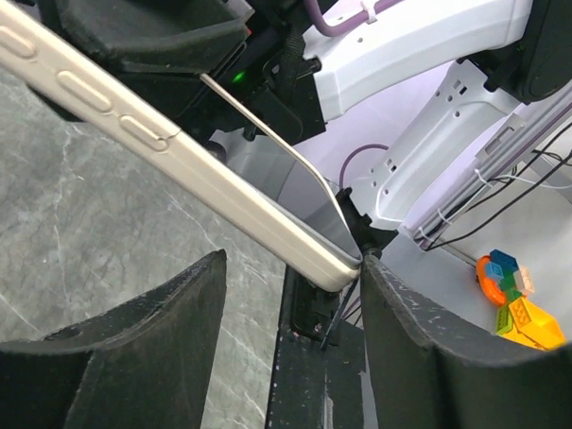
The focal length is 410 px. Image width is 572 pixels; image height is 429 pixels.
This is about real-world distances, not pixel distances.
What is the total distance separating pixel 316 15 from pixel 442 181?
24.23 inches

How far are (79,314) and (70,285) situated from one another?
32 mm

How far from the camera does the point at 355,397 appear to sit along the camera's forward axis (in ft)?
1.525

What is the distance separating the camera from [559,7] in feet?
0.957

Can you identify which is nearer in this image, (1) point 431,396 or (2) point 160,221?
(1) point 431,396

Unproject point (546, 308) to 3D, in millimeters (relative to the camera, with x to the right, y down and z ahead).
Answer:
(758, 274, 1140)

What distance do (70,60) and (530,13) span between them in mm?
342

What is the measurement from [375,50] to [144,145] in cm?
23.7

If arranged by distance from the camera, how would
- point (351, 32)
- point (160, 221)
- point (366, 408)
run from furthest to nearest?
point (160, 221) > point (366, 408) > point (351, 32)

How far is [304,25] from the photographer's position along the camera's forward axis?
0.863ft

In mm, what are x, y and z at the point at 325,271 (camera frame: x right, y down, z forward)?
(13, 18, 129)

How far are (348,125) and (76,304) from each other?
0.531 m

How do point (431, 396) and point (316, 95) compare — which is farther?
point (316, 95)

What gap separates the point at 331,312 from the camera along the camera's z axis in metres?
0.530

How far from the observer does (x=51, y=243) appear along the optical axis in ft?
1.356

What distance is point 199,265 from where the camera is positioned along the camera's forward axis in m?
0.130

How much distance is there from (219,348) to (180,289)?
1.133 feet

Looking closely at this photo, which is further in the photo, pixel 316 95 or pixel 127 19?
pixel 316 95

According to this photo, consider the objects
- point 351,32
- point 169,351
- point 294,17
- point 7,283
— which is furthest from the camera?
point 7,283

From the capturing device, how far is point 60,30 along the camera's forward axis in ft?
0.299

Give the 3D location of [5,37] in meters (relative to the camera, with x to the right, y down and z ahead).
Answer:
(-0.053, -0.033, 0.079)

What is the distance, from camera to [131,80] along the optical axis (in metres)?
0.110

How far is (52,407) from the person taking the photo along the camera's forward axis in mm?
56
